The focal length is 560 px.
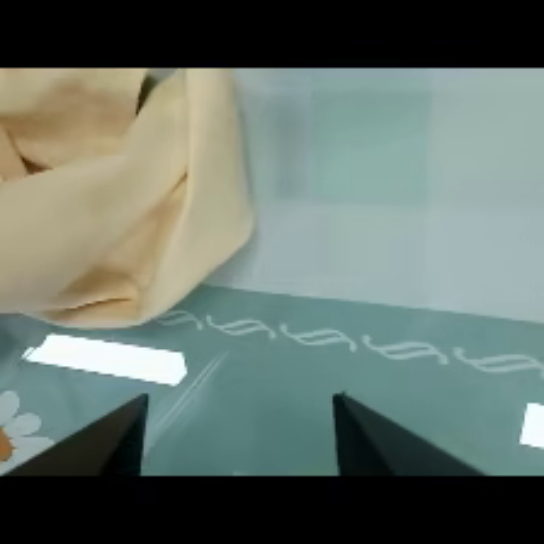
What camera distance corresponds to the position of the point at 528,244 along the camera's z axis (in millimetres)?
192

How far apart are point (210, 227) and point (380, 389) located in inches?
3.93

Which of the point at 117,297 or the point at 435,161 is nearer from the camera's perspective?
the point at 435,161

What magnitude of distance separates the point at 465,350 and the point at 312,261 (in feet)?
0.225

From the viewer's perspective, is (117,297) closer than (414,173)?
No

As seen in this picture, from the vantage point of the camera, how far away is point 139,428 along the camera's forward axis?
181 millimetres

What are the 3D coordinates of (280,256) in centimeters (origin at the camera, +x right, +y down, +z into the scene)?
(1.8, -1.9, 22.9)

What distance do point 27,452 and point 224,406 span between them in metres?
0.158

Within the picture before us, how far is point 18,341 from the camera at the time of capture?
31.8cm

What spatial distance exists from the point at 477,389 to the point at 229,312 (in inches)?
4.23

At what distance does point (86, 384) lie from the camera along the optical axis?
312 mm

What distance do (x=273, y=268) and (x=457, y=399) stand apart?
92mm

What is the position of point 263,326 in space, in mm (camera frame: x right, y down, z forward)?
(12, 11, 248)

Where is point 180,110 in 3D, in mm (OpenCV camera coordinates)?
(-21, -74, 214)

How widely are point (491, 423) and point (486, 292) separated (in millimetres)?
58

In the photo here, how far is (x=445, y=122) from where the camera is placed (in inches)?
7.32

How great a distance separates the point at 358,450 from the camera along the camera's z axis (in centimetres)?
17.0

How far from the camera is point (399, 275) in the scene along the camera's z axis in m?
0.214

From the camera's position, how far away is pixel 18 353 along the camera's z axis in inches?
12.70

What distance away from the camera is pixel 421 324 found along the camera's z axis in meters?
0.219
